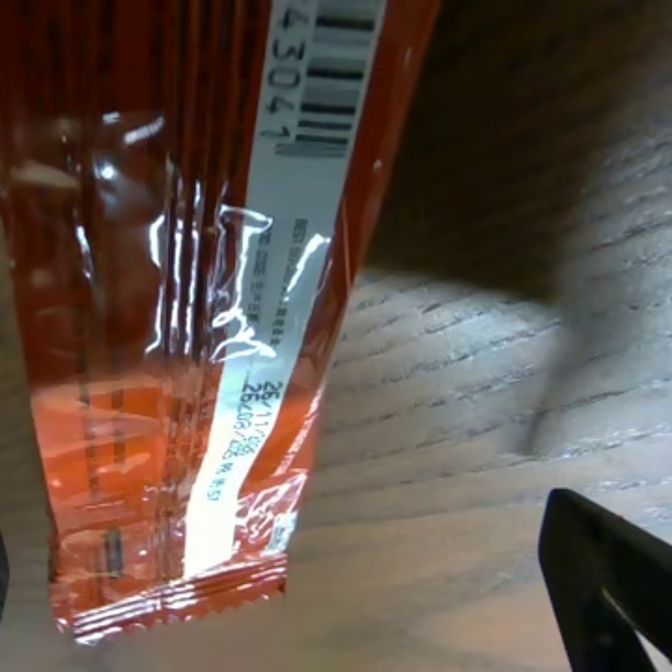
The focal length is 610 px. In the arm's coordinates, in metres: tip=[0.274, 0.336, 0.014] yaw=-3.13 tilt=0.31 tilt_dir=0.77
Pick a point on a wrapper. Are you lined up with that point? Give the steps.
Wrapper: at (193, 120)
Where the gripper would land: (272, 505)
Gap right in the image ~ -0.007 m
Gap up in the image ~ 0.066 m
Image right, in the arm's axes = (cos(yaw), sin(yaw)) = (cos(-3.13), sin(-3.13)) = (-1.000, -0.012)
Image up, in the arm's axes = (-sin(yaw), cos(yaw)) = (0.012, -1.000)
Move = gap right * image right + gap up * image up = -0.007 * (-1.000, -0.012) + 0.066 * (0.012, -1.000) = (0.008, -0.066) m
Target = tip + move = (0.274, 0.336) + (0.008, -0.066) = (0.282, 0.270) m
Length of the move = sqrt(0.008**2 + (-0.066)**2) = 0.066 m
Lined up (within 0.02 m)? 0.066 >= 0.02, so no
